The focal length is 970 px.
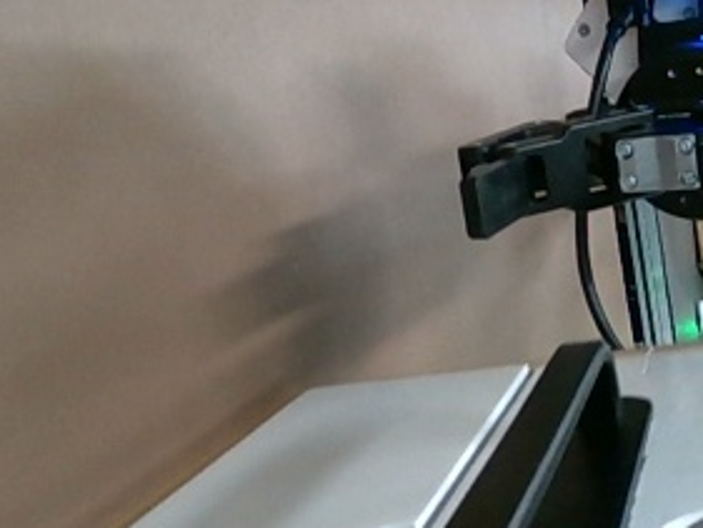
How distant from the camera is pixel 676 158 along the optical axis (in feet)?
1.305

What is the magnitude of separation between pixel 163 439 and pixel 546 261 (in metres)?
0.669

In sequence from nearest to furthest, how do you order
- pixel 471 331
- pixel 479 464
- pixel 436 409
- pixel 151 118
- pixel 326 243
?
pixel 479 464 < pixel 436 409 < pixel 151 118 < pixel 326 243 < pixel 471 331

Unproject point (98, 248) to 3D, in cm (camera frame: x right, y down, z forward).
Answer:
(-8.1, -0.5, 33.6)

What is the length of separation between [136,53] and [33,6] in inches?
2.02

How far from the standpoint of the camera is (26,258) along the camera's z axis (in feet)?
1.003

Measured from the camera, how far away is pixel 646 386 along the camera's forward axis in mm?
321

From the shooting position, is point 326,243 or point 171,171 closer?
point 171,171

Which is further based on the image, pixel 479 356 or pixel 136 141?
pixel 479 356

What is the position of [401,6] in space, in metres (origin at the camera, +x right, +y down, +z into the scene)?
(0.035, -0.172, 0.655)

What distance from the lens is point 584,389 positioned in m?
0.236

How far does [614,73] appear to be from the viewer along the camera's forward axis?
0.483 meters

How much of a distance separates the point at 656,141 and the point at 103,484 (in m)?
0.253

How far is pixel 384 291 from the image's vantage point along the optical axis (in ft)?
1.827

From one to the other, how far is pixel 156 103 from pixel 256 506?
0.160 meters

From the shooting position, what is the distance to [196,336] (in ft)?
1.246

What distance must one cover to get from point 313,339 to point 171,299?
11.2 cm

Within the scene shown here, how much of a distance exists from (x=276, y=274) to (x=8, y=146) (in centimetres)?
15.9

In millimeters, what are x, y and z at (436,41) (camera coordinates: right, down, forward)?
(64, -164, 717)

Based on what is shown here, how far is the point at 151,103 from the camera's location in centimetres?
37.7

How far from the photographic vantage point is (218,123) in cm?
41.8

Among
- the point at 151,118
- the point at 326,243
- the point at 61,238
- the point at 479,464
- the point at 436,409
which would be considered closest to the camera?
the point at 479,464

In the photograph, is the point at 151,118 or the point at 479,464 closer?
the point at 479,464
